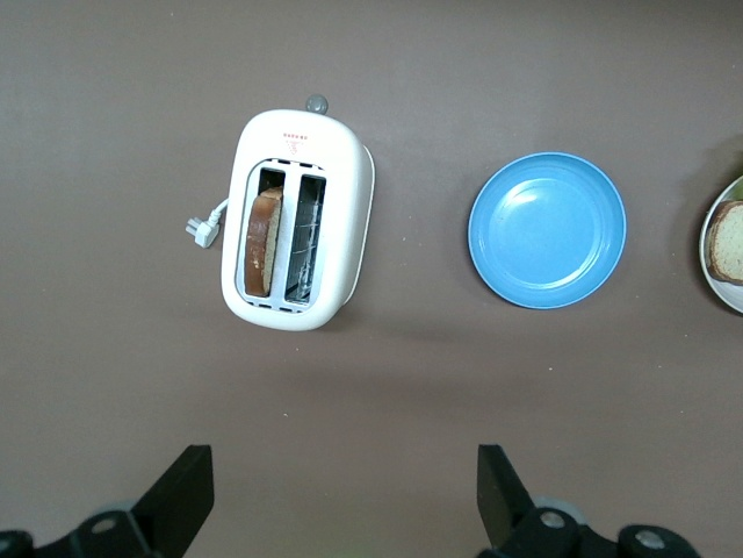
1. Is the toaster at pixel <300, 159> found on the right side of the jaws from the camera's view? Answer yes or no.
No.
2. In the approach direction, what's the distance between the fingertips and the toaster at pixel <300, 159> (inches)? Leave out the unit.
11.5
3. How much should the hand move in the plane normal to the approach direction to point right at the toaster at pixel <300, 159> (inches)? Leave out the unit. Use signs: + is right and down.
(-2.5, -6.3)
